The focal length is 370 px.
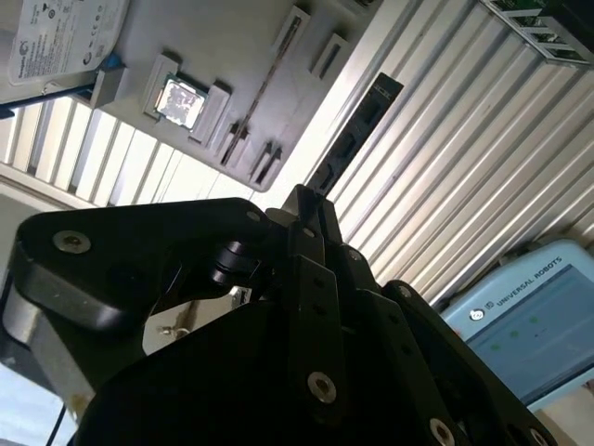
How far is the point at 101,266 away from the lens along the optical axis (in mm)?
71

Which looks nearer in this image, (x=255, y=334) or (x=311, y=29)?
(x=255, y=334)

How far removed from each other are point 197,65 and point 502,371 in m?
0.491

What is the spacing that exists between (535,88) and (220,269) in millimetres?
346

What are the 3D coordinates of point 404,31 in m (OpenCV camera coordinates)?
(0.089, -0.159, 0.302)

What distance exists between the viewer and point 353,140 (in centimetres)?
14.0

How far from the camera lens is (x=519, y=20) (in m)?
0.276

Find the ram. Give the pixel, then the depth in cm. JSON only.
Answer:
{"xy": [356, 130], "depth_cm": 13.8}

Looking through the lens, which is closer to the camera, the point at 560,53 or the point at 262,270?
the point at 262,270

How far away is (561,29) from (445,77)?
5.38 inches

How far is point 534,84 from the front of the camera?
1.054 ft

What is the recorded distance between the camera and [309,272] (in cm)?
9.3

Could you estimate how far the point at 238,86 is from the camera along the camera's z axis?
1.034 feet

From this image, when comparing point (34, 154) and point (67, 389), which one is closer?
point (67, 389)

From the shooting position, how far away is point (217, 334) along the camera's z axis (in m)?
0.073

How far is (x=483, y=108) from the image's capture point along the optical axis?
33.2cm

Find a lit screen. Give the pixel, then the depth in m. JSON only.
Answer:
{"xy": [529, 325], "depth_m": 0.418}

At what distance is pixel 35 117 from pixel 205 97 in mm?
166

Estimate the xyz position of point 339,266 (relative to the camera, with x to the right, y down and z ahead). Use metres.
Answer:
(0.014, 0.014, 0.118)
